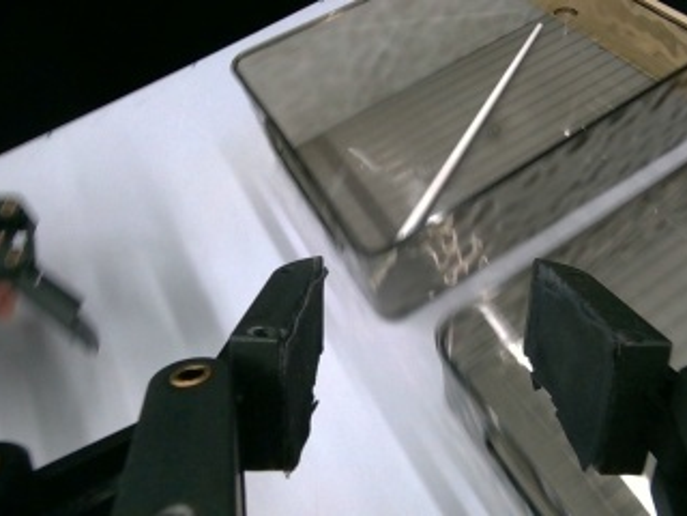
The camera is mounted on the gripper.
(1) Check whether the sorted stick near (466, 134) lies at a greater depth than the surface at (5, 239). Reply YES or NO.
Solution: YES
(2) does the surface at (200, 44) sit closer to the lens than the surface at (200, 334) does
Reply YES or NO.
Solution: NO
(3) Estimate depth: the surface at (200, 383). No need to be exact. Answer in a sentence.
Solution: The estimated depth of the surface at (200, 383) from the camera is 7 cm.
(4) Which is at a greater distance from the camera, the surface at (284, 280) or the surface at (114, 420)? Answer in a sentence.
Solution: Seen from the camera, of the surface at (284, 280) and the surface at (114, 420) the further one is the surface at (114, 420).
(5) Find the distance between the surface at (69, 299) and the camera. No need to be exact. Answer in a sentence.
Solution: The estimated depth of the surface at (69, 299) from the camera is 20 cm.
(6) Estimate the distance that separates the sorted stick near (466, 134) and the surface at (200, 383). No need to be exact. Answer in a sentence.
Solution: The distance from the sorted stick near (466, 134) to the surface at (200, 383) is 27 cm.
